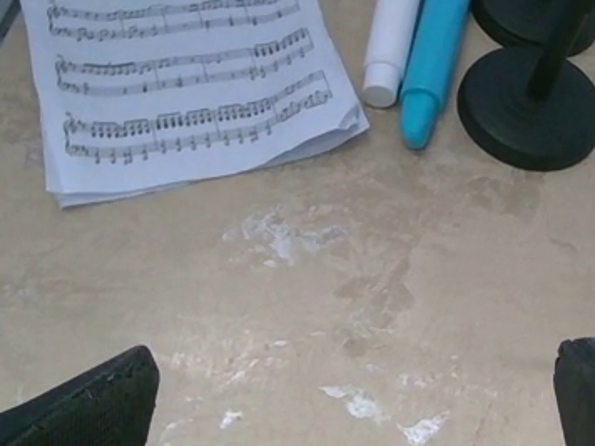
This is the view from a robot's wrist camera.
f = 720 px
does the point at 294,82 sit closer to the lens than the point at 341,304 does
no

What's the camera depth reading for the point at 447,418? Report lengths in cm. No need to be exact.
40 cm

Need depth of the point at 129,204 from the camera. Report lengths in cm. No need to be exact.
47 cm

Based on this photo, what's the distance between the point at 542,249 and the point at 294,82? Report lengths in cm. No need to be exact.
21 cm

